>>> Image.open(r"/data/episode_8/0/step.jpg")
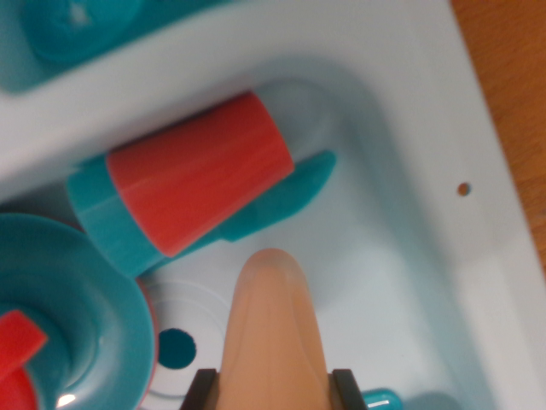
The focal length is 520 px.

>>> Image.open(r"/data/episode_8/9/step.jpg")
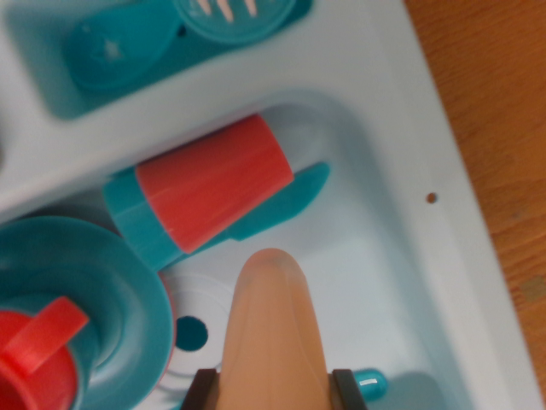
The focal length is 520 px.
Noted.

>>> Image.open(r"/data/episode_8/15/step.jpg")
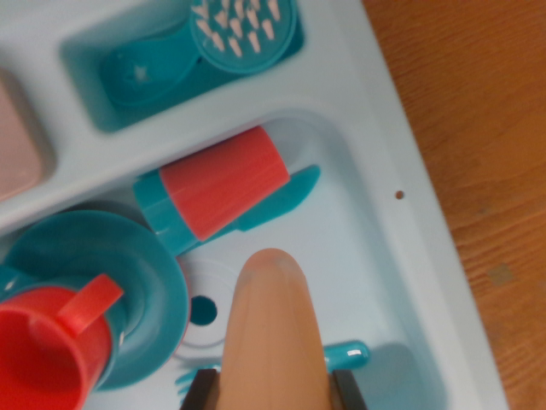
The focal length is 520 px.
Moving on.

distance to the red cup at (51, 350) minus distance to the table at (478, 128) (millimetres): -53
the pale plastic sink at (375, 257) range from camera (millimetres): 263
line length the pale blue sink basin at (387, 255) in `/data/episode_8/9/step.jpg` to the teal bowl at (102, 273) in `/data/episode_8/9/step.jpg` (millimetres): 123
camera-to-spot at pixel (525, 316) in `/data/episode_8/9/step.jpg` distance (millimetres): 287
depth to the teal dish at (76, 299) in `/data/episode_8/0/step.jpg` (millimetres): 197
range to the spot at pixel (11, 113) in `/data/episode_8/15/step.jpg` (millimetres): 191
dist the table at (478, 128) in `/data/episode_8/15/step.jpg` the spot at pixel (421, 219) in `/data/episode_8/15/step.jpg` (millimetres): 118
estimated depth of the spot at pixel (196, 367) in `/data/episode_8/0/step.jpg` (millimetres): 217
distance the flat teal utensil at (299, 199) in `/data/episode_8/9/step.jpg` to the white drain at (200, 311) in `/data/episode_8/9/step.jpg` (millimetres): 71
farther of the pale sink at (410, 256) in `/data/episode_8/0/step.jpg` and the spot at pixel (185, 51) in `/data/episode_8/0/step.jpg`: pale sink at (410, 256) in `/data/episode_8/0/step.jpg`
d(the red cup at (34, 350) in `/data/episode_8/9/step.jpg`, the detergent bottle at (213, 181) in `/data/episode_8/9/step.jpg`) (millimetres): 83
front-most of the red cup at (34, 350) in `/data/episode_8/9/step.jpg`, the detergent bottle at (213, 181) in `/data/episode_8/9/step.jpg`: red cup
